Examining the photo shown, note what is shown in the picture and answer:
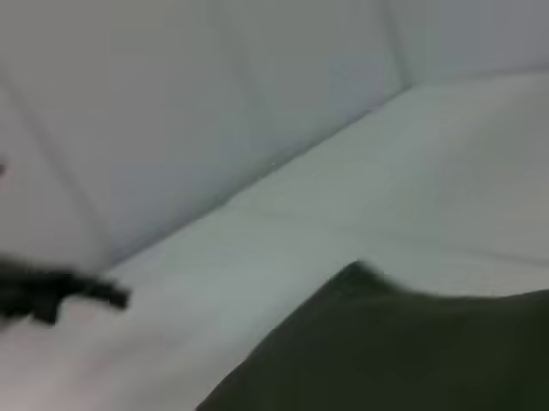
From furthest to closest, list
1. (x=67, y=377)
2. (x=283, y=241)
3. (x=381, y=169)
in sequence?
(x=381, y=169)
(x=283, y=241)
(x=67, y=377)

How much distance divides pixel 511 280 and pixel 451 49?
73.5 cm

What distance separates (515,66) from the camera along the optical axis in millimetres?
1020

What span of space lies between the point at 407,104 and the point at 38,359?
860mm

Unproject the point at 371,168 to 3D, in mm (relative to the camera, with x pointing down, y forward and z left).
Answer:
(-66, 874, -154)

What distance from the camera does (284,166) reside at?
1085 millimetres

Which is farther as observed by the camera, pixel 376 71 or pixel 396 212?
pixel 376 71

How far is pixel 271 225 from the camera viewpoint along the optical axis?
80.6 centimetres

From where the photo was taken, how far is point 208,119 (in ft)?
3.203

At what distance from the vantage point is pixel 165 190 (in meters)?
0.951

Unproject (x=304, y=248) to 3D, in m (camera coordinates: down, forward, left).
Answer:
(0.055, 0.687, -0.033)

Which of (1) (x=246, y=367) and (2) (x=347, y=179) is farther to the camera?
(2) (x=347, y=179)

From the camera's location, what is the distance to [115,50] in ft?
2.825

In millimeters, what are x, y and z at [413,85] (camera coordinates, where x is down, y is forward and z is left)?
(-278, 1185, -303)

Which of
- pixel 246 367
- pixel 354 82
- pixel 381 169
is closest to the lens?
pixel 246 367

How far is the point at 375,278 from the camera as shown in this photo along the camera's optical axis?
55.8 centimetres

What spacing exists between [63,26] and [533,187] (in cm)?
70.9

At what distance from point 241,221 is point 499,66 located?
60.8 centimetres

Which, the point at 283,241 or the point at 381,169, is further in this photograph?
the point at 381,169

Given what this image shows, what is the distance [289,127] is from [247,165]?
0.126 metres

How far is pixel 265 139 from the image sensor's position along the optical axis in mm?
1054

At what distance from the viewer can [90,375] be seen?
587 mm

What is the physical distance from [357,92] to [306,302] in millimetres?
708
